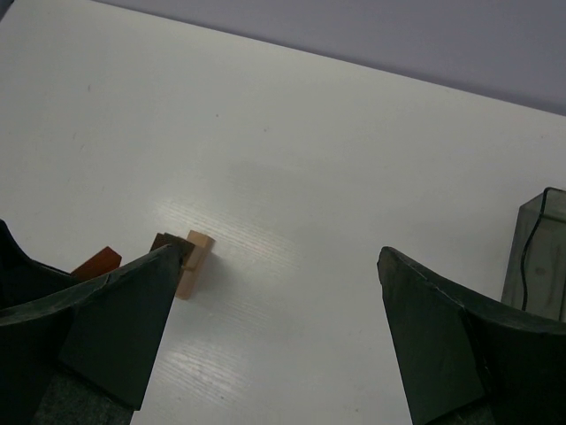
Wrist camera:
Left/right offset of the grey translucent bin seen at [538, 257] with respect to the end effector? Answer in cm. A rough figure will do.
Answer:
29 centimeters to the right
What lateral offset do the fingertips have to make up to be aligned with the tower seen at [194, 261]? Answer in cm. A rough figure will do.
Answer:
12 centimeters to the left
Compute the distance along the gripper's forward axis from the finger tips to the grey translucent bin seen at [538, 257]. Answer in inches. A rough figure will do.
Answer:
Roughly 5 inches
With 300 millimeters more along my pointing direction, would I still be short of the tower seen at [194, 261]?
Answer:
No
